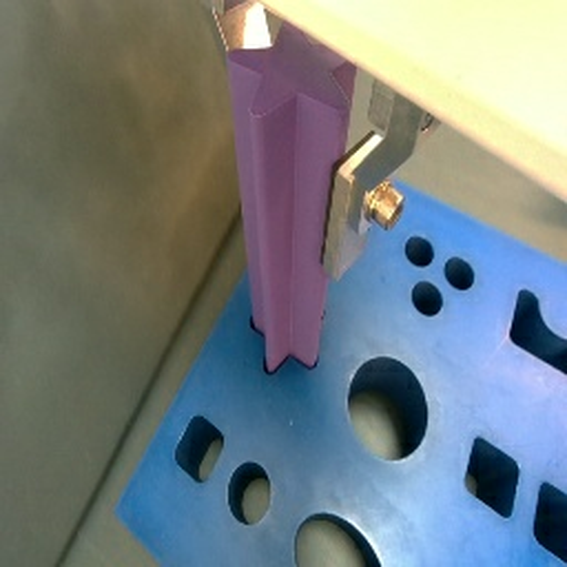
### Tell me if point <284, 490> is farther away than point <377, 375>.
no

### From where this photo was taken, how far away is the blue board near <455, 366>? Report lengths in centimetres.
20.2 cm

### Say the depth of point <222, 426>. Report lengths in centimetres.
20.0 cm

### Depth-wise, how much farther is point <80, 23> than point <459, 375>? Report lengths in centimetres.
3.3 cm

### Looking at this photo, would you say point <426, 242> is nearer to the camera than point <293, 426>?
no

### Distance between the blue board near <455, 366> and point <459, 375> please
Report lengths in centimetres.
0.5 cm

